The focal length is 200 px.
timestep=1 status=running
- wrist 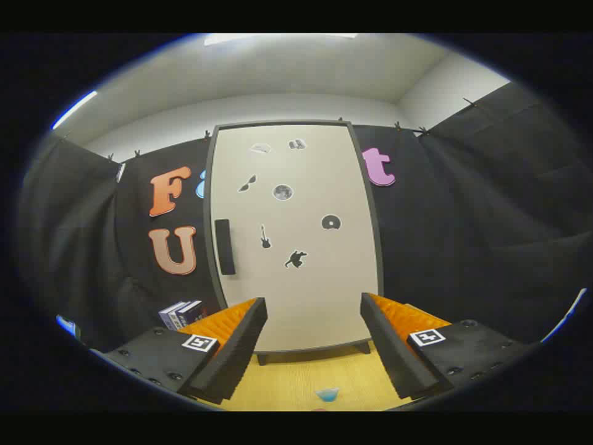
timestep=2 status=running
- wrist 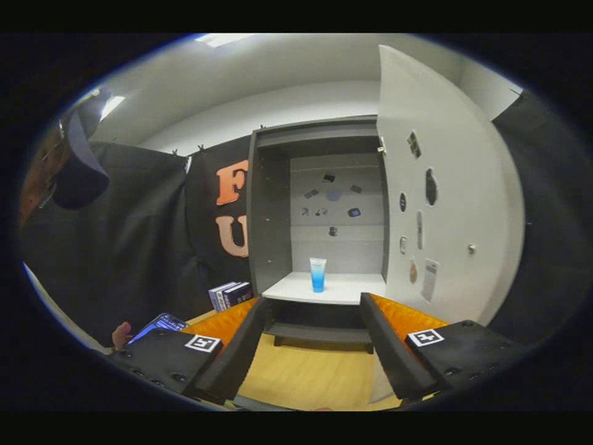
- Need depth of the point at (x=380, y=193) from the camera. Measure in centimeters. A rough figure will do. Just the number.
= 83
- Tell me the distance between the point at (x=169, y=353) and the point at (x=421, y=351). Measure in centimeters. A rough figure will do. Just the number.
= 11
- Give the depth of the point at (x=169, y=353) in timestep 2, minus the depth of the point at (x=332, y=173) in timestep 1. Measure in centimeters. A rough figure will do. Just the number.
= -41
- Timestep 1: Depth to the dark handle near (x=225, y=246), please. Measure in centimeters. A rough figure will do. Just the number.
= 40
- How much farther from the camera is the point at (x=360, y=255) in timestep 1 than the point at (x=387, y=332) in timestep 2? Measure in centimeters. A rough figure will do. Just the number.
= 37
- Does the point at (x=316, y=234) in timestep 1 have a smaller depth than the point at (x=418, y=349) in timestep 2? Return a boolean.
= False
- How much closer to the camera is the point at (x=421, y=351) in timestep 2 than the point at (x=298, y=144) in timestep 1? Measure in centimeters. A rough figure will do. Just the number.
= 42
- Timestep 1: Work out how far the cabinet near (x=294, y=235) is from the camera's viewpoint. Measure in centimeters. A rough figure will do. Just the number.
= 45
